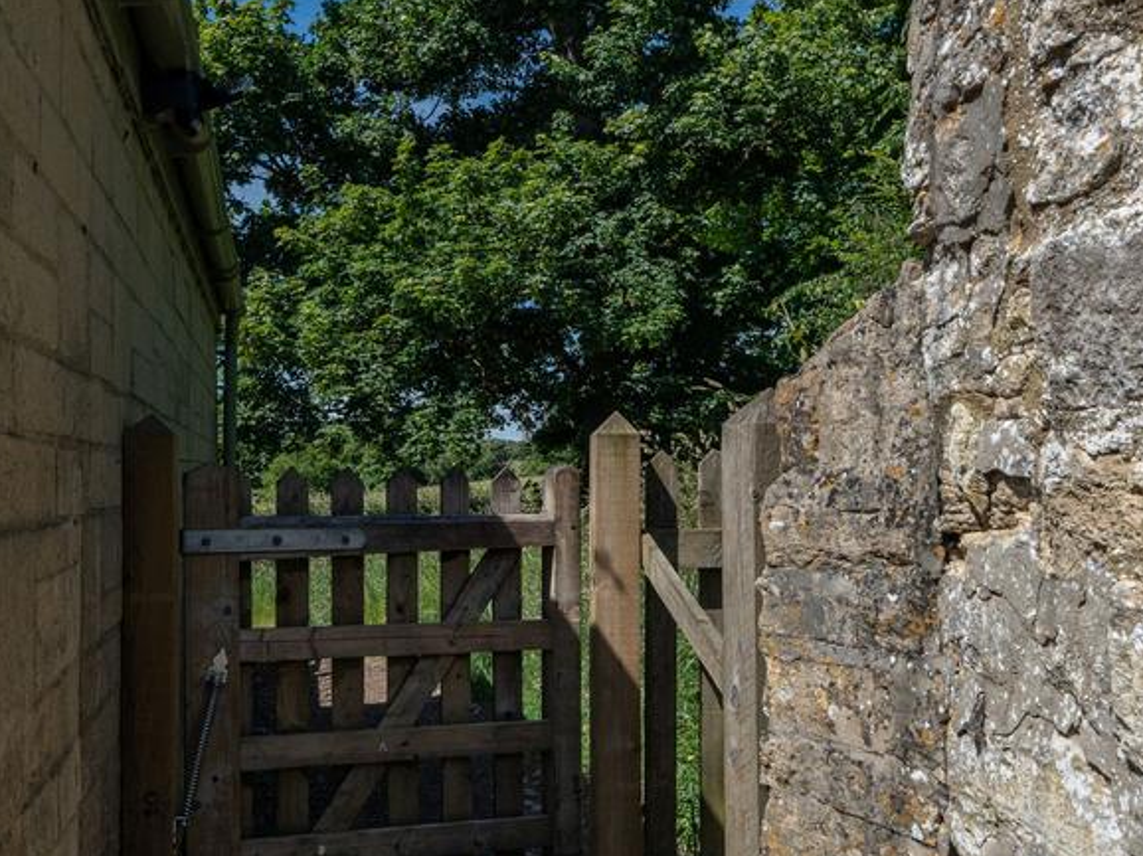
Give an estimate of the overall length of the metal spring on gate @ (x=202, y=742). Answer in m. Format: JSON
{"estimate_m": 0.43}
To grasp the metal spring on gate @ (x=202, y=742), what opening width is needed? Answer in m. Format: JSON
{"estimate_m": 0.03}
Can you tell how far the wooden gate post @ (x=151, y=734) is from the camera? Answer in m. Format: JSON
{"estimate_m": 3.36}
